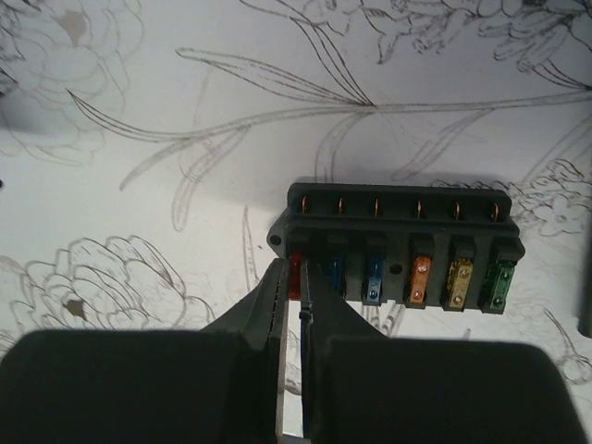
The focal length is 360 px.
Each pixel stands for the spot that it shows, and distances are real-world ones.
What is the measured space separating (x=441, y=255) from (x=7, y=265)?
0.238 m

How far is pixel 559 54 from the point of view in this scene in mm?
132

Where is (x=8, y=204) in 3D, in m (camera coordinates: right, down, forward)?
(-0.155, -0.010, 0.192)

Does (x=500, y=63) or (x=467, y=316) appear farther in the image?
(x=467, y=316)

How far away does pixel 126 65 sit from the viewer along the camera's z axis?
15.4 centimetres

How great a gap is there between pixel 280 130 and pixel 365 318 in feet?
0.349

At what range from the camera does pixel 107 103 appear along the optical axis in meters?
0.162

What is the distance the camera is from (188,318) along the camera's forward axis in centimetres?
20.9

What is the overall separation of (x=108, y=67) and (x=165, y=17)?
34mm

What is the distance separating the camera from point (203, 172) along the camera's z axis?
170mm

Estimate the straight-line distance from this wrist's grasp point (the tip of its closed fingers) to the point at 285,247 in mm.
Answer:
9

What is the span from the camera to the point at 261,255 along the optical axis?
0.606 ft

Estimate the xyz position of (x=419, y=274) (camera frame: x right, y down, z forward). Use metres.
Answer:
(0.049, 0.020, 0.147)

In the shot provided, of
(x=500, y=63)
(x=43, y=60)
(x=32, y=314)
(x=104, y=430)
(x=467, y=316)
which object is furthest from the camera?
(x=32, y=314)

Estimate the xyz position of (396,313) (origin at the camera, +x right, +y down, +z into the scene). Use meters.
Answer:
(0.051, 0.046, 0.189)

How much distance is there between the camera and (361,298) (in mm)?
163

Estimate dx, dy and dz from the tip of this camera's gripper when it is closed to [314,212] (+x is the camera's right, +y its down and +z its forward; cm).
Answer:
(1.3, -2.3, 0.8)

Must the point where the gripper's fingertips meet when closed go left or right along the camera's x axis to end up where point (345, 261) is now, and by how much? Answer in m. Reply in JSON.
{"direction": "right", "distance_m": 0.025}

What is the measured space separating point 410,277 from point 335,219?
0.041 meters

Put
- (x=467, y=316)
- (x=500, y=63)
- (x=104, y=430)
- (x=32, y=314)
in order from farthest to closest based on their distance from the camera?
(x=32, y=314), (x=467, y=316), (x=500, y=63), (x=104, y=430)

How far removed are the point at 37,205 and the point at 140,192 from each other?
0.200 feet

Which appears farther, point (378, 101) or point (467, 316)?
point (467, 316)

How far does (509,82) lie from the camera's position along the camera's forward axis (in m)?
0.138

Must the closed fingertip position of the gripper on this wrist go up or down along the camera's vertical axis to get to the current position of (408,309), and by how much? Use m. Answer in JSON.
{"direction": "down", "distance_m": 0.026}

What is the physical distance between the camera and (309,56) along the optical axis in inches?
5.64

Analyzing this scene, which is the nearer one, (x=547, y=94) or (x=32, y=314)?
(x=547, y=94)
